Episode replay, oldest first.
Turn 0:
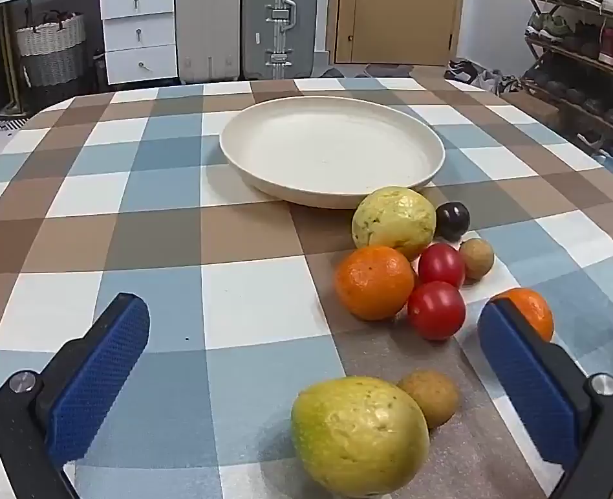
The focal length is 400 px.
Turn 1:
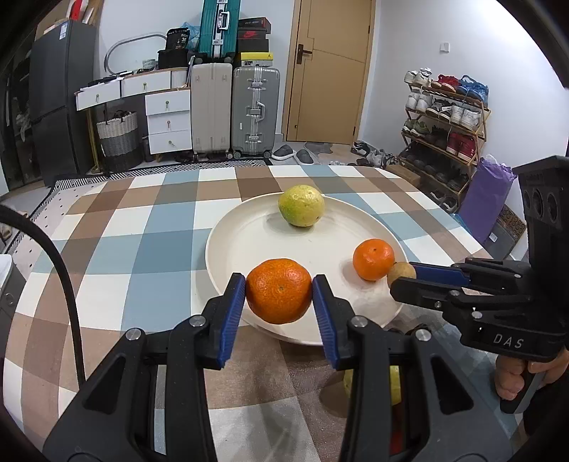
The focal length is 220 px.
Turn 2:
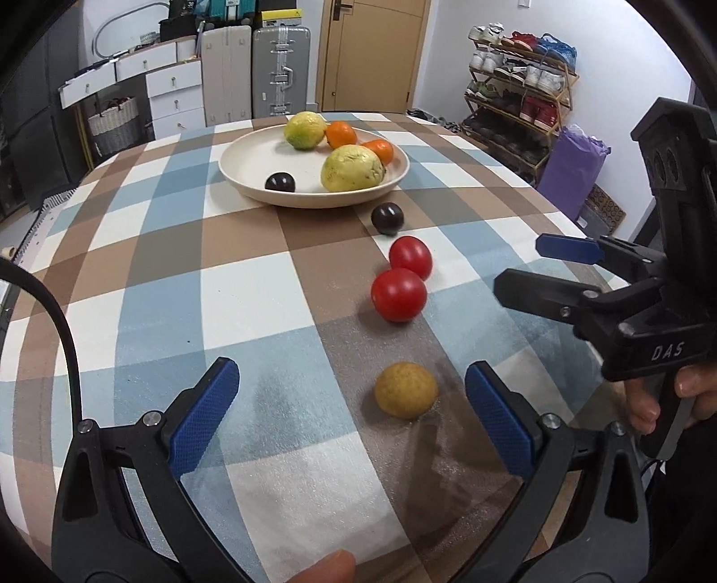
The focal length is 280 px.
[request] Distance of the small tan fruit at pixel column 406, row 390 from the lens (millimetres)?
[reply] 121 mm
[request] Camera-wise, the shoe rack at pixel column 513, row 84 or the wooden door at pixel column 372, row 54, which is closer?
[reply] The shoe rack
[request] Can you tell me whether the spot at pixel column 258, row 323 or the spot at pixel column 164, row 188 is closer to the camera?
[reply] The spot at pixel column 258, row 323
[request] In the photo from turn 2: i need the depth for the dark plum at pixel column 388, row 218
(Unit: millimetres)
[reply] 229 mm
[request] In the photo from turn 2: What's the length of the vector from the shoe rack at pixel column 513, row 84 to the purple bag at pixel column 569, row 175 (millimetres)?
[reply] 677 mm
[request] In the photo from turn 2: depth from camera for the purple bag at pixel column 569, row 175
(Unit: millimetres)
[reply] 1079 mm
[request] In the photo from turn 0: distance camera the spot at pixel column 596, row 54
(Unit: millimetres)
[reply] 1268 mm
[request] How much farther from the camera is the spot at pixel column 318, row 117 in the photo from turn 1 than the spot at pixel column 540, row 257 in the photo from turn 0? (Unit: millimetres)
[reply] 2023 mm
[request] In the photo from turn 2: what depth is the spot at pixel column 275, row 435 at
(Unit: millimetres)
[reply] 125 mm
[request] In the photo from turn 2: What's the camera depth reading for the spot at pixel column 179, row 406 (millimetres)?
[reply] 69 mm
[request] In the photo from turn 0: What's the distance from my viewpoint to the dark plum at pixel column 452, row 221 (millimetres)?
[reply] 289 mm
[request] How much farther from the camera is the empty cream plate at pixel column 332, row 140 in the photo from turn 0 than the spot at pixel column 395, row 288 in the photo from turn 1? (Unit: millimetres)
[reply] 272 mm
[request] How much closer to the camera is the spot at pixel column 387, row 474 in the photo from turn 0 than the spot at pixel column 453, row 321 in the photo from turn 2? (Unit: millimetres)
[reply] 59 mm
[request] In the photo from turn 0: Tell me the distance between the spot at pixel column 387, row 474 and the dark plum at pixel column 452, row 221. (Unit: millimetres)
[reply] 207 mm
